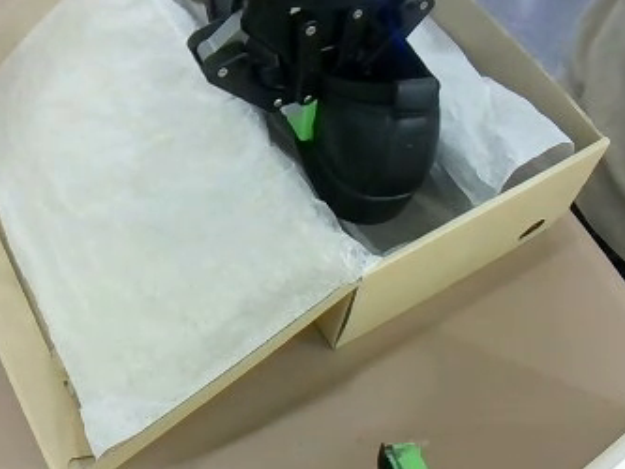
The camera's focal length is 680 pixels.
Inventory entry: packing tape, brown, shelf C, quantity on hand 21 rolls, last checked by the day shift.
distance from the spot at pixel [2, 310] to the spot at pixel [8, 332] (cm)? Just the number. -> 2.0
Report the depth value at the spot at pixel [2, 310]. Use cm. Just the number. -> 42.5
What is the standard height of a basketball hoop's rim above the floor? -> The rim of a standard basketball hoop is 10 feet, or about 3.05 metres, above the floor.
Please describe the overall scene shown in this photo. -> An open tan cardboard box rests on a brownish-pink surface, with white paper lying across its lid and inside it. A black mechanical device with visible screws and a rounded black part extends into the box from the top of the view. A small bright green item is partly visible at the bottom edge.
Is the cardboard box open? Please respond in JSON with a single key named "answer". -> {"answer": "yes"}
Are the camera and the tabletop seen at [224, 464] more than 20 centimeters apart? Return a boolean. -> True
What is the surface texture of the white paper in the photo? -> Thin and slightly wrinkled
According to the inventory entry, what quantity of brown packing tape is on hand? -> The entry records 21 rolls of brown packing tape on hand.
